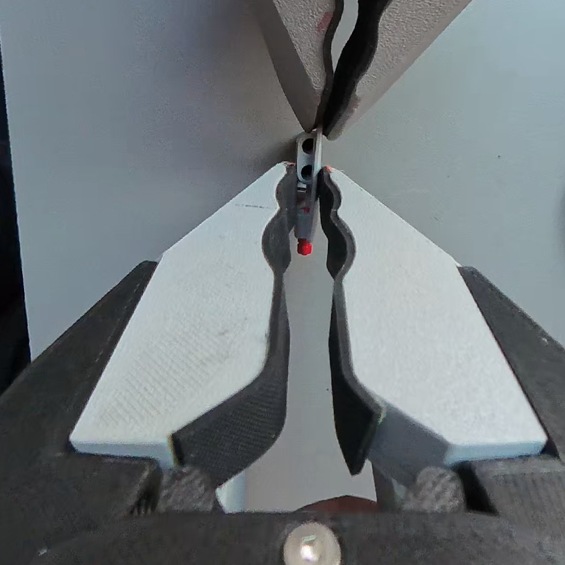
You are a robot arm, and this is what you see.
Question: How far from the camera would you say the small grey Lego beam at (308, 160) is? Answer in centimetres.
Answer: 14.2

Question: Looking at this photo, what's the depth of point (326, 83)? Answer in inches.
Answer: 4.5

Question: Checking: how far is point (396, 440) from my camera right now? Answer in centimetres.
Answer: 7.1

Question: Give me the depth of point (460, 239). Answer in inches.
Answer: 6.8

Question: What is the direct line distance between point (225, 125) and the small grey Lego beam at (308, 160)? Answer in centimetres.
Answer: 3.7

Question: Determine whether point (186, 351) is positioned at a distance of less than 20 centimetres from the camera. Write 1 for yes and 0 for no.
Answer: 1

